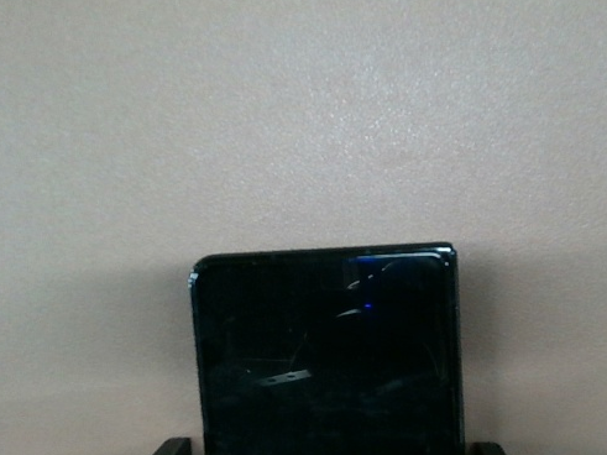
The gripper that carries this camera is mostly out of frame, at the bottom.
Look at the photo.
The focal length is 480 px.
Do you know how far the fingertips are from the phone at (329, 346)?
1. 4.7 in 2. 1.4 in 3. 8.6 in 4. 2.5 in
4

